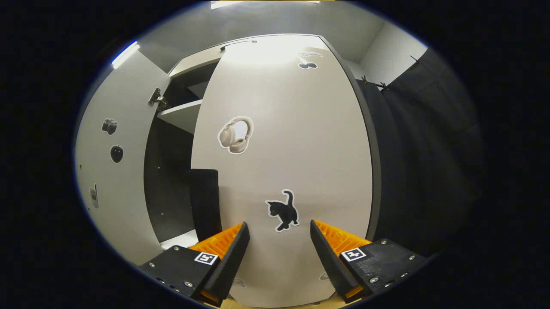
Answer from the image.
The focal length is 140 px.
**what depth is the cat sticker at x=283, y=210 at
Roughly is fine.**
Looks like 16 cm.

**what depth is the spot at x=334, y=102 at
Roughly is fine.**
Looks like 19 cm.

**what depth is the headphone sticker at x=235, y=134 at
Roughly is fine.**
Looks like 18 cm.

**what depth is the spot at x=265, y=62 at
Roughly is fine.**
Looks like 21 cm.

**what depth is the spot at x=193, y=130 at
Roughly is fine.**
Looks like 44 cm.

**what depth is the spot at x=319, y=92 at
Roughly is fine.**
Looks like 19 cm.

